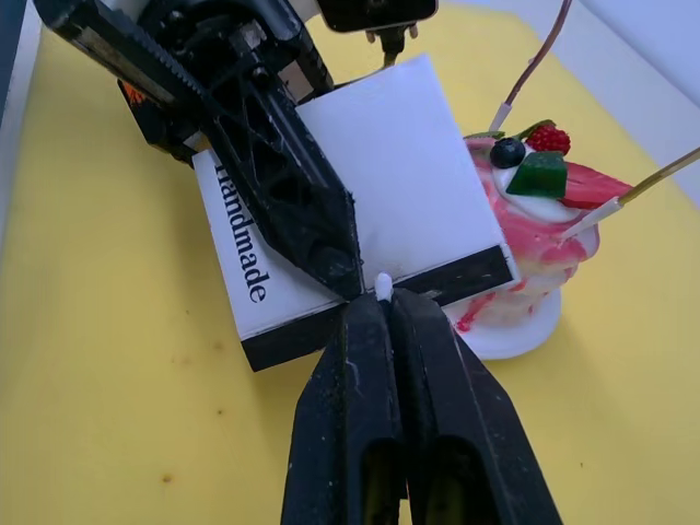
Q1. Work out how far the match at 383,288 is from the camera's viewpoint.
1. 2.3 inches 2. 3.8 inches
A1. 2

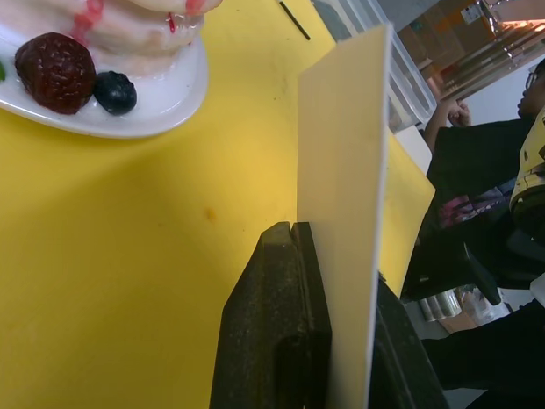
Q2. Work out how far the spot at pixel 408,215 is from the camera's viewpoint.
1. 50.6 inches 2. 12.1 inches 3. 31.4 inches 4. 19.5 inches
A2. 2

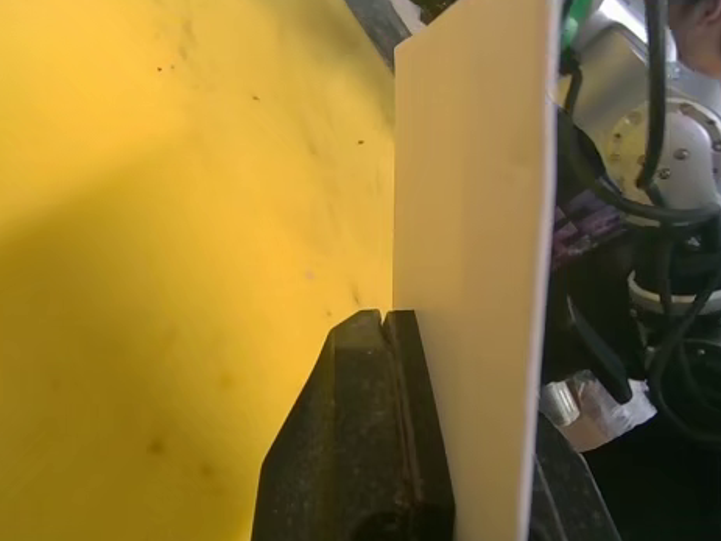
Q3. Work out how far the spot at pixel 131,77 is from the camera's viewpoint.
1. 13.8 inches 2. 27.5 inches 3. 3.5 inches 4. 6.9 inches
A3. 4

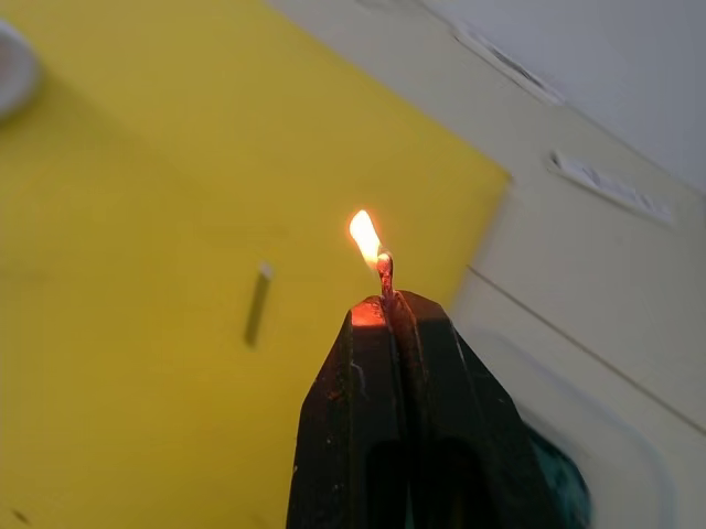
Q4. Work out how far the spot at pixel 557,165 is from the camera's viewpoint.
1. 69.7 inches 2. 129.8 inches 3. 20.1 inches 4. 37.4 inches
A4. 3

